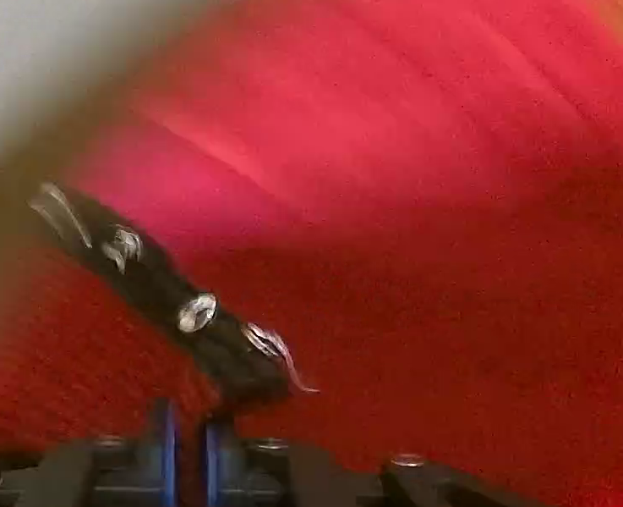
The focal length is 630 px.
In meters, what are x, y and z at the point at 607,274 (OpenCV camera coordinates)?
(0.105, 0.007, 0.205)

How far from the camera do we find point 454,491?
9.0 centimetres

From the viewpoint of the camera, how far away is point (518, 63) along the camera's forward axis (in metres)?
0.289

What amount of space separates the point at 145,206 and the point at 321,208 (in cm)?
7.0

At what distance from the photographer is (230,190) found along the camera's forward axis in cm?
24.1

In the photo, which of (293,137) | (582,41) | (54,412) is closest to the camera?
(54,412)

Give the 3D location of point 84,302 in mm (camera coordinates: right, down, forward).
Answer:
(-81, 18, 217)

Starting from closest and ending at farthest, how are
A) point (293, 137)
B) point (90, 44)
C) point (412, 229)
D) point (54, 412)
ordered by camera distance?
point (54, 412) < point (412, 229) < point (293, 137) < point (90, 44)

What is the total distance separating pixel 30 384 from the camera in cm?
19.8

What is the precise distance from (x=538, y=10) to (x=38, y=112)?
42.43 inches

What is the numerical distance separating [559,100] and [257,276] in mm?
163

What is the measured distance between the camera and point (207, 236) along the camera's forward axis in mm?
226

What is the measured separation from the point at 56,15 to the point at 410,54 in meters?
1.035

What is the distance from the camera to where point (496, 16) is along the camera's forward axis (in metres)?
0.322

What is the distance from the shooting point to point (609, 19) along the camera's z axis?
1.065 feet

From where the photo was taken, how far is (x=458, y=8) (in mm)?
329

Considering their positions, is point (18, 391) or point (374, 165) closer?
point (18, 391)

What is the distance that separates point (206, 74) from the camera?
0.309m

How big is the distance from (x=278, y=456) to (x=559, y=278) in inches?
5.48

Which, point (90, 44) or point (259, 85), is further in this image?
point (90, 44)

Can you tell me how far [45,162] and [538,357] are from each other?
1.083 metres

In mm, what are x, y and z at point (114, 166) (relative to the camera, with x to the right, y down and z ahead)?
(-85, -39, 266)

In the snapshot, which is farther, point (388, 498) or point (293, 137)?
point (293, 137)
